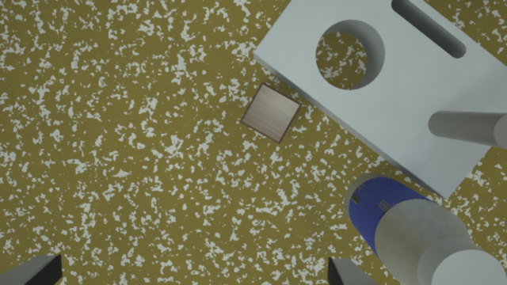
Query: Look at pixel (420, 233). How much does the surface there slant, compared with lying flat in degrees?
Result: 69
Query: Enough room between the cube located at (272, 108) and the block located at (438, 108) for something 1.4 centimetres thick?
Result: Nope
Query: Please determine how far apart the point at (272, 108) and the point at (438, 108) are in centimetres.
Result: 10.1
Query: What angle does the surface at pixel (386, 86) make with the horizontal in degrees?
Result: 0
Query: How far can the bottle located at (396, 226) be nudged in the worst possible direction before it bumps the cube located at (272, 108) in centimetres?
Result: 6.3
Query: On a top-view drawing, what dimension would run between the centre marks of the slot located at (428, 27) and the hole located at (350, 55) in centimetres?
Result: 4.9
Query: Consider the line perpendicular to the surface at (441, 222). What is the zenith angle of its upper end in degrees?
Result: 69
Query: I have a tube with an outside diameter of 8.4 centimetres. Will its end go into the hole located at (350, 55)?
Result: Nope
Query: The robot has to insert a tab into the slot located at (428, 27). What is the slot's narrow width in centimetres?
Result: 1.0
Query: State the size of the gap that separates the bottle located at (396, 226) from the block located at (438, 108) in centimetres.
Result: 0.8
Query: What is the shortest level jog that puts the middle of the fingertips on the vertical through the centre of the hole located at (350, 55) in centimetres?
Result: 11.0
